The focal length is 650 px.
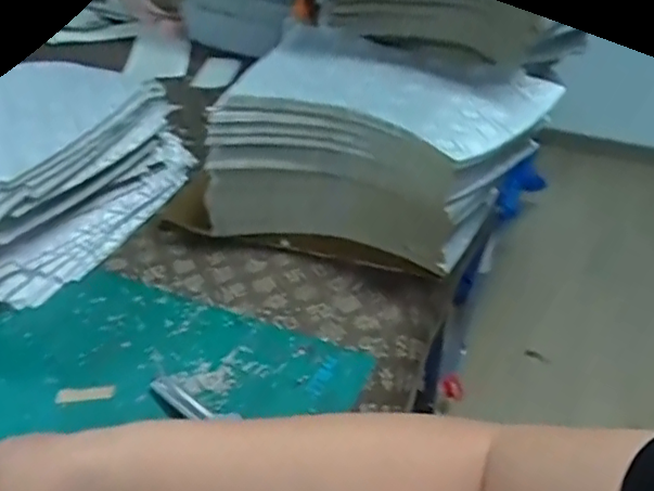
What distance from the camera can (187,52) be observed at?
1.255 meters

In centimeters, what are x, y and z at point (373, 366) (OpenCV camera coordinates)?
(4.1, 10.7, 56.7)

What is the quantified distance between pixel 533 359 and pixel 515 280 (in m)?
0.256

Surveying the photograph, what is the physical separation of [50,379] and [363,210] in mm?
326

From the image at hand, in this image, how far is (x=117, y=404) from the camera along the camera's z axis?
0.516 m

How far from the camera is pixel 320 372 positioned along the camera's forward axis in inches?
21.81

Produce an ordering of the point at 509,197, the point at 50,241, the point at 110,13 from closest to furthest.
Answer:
the point at 50,241 < the point at 110,13 < the point at 509,197

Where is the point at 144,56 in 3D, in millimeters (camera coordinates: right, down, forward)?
(-349, -362, 1239)

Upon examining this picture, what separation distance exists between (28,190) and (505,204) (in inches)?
54.57

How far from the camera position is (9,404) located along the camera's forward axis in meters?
0.518

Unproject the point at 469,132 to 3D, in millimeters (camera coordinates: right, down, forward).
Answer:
(134, -106, 608)

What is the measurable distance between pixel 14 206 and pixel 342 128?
0.312 meters

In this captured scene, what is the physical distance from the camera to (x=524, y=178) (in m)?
1.663

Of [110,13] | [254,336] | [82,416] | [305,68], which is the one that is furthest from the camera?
[110,13]

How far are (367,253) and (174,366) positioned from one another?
0.236m

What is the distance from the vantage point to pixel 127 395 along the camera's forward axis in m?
0.524

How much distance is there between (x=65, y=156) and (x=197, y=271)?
175mm

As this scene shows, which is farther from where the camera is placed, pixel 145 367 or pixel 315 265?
pixel 315 265

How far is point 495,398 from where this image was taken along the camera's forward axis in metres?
1.618

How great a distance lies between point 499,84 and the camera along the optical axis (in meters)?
0.682

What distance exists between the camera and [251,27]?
3.863ft

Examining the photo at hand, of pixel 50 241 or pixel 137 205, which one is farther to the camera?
pixel 137 205
